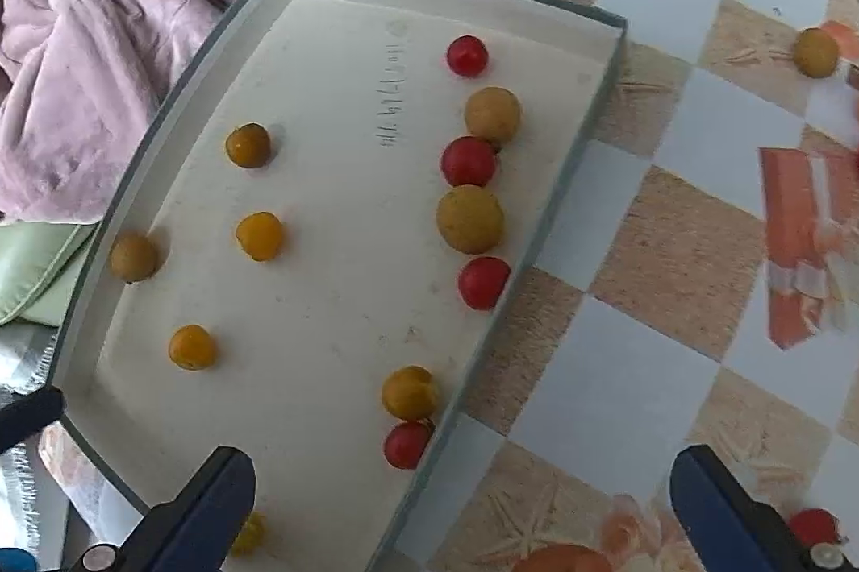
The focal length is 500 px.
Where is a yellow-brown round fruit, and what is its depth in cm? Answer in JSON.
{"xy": [470, 220], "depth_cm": 18.6}
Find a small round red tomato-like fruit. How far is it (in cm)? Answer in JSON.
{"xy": [483, 278], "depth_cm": 18.5}
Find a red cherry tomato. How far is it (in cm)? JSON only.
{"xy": [465, 55], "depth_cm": 20.4}
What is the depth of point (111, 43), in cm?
36.2
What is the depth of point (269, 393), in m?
0.209
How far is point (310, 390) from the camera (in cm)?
20.6
